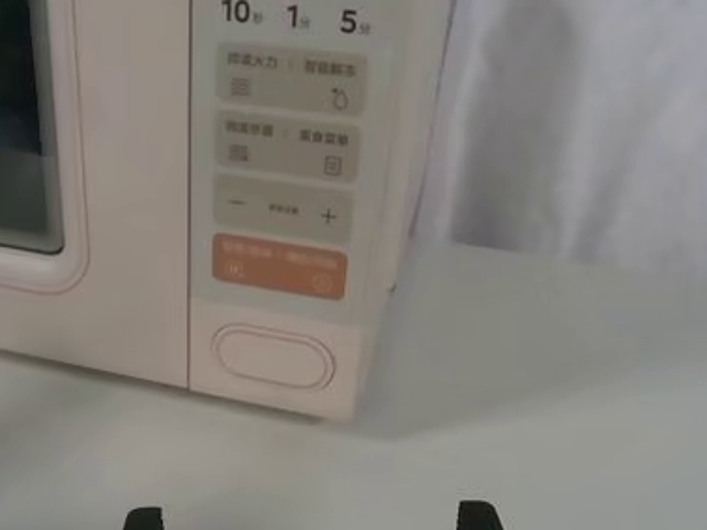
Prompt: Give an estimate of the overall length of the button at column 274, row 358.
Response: 2.2 inches

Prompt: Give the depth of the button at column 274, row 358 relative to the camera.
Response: 13.2 inches

